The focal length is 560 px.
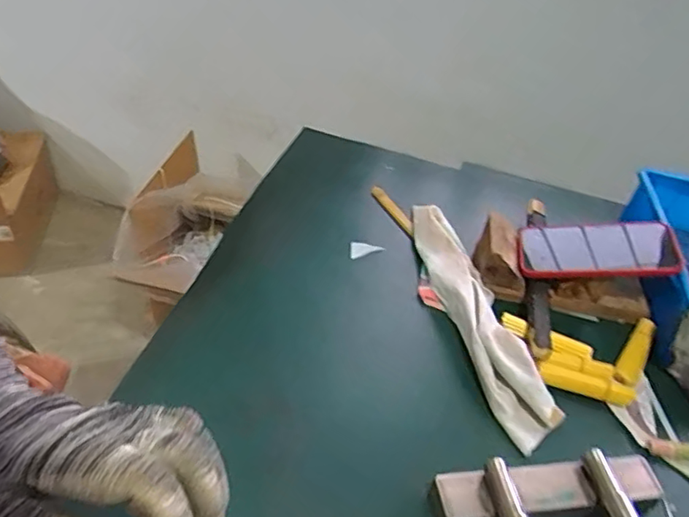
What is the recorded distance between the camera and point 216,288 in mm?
635

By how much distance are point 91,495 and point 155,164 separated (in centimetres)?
144.5

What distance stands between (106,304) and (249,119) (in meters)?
0.608

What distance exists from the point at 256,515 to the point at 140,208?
823 mm

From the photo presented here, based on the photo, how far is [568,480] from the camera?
48.0 cm

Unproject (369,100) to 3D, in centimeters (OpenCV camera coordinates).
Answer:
(6.7, -42.4, 150.3)

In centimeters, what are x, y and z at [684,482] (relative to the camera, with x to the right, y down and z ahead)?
(31.6, 20.8, 52.1)

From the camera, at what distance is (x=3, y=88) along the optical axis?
58.12 inches

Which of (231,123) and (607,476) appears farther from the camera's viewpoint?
(231,123)

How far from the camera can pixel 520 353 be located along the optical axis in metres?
0.556

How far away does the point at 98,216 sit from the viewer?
5.336ft

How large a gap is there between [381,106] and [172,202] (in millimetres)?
622

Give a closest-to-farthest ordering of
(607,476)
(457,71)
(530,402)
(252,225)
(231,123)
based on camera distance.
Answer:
1. (607,476)
2. (530,402)
3. (252,225)
4. (457,71)
5. (231,123)

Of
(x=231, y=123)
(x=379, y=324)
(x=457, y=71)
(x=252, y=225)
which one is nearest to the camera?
(x=379, y=324)

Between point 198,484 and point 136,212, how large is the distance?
0.976m

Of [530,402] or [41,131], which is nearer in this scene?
[530,402]

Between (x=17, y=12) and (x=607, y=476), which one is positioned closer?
(x=607, y=476)

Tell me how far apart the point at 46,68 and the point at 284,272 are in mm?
1250

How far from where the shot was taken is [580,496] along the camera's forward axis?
1.531 ft

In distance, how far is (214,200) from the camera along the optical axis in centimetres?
128.0

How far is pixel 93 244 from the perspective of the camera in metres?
1.555

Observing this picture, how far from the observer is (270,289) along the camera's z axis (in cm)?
64.4

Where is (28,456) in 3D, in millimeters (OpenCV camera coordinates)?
(-138, 86, 245)
